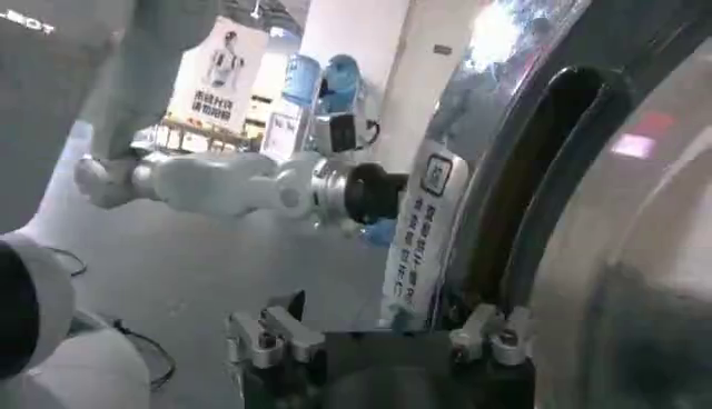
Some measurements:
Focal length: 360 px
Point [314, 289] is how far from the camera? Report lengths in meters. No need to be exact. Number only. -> 1.5
